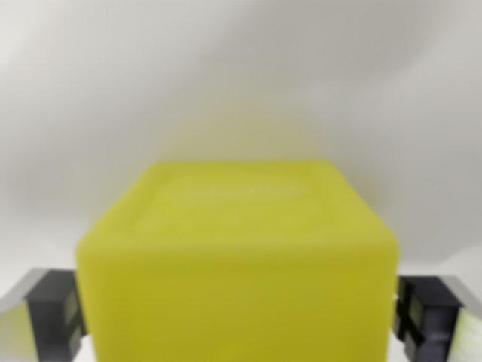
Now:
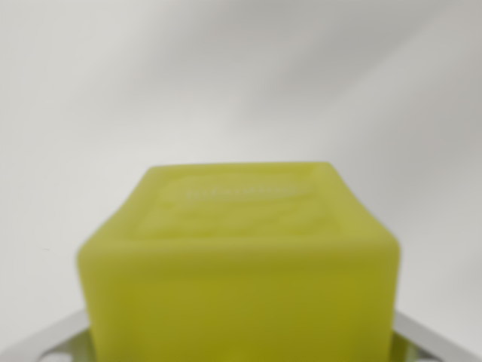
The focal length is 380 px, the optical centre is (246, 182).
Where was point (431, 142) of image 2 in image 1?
out of view
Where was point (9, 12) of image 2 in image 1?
out of view
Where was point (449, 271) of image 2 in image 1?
out of view
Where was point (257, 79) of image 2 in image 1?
[264, 113]
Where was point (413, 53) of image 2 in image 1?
out of view
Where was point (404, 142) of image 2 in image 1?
out of view
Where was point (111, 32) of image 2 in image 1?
out of view
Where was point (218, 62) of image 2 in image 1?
[160, 69]
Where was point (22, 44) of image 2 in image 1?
out of view
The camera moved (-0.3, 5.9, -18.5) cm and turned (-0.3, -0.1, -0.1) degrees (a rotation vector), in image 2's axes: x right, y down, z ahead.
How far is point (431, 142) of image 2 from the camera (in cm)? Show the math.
In image 1: out of view, so can't triangulate
Estimated depth ≈ 30.9 cm
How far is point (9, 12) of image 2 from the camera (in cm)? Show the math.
In image 1: out of view, so can't triangulate
Estimated depth ≈ 28.2 cm
